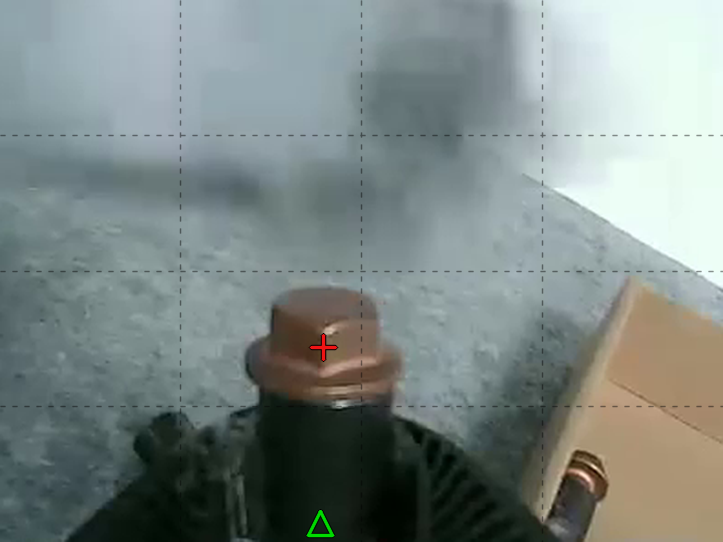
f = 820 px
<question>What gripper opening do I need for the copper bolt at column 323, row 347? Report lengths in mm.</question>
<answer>17 mm</answer>
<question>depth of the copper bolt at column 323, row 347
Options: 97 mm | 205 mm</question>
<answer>97 mm</answer>
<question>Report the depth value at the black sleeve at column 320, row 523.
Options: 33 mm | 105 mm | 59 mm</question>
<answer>105 mm</answer>
